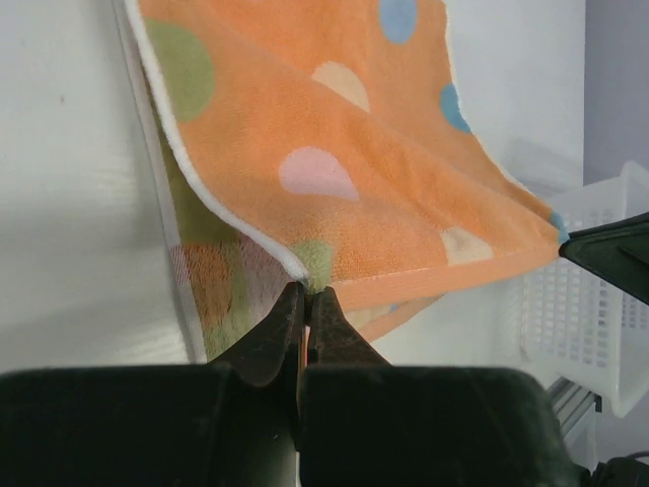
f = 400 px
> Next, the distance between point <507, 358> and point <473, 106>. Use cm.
It's about 28.7 centimetres.
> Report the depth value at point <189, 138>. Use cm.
Close to 18.2 centimetres.
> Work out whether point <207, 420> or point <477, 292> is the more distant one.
Probably point <477, 292>.
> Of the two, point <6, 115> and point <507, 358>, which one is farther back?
Farther: point <507, 358>
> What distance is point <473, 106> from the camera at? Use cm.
Looks like 38.6 centimetres.
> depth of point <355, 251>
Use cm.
Around 17.2 centimetres.
